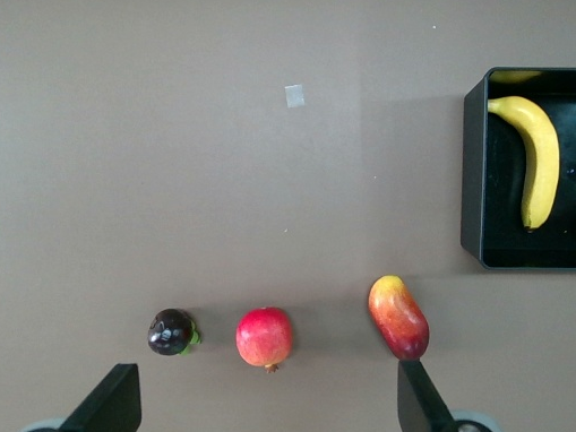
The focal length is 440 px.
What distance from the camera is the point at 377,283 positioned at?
605 millimetres

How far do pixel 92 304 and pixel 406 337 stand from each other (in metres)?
0.452

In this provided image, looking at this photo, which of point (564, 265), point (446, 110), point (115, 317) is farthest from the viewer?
point (115, 317)

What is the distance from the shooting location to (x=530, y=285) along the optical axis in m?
0.618

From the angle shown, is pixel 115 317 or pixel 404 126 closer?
pixel 404 126

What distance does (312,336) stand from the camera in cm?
63.9

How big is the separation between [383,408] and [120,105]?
22.86 inches

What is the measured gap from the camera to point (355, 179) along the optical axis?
0.617m

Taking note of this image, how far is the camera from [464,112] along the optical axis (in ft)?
1.962

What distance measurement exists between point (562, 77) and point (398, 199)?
0.824 feet

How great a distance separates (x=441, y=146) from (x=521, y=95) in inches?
5.17

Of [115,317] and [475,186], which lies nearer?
[475,186]

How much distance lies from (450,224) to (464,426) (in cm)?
54.5

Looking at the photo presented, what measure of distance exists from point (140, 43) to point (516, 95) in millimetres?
535

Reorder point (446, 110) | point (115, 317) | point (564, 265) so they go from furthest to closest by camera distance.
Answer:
point (115, 317) > point (446, 110) > point (564, 265)

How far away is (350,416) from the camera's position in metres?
0.647

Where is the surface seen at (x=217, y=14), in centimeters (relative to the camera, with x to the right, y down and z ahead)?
(-9.8, -28.2, 60.6)

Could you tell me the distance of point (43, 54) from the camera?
624mm

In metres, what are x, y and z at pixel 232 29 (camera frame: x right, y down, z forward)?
(-0.077, -0.260, 0.607)

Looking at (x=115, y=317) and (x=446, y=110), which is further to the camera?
(x=115, y=317)

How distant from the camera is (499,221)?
0.613 metres

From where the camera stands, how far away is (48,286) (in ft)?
2.146

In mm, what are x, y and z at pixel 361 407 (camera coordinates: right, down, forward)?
(108, 282, 645)
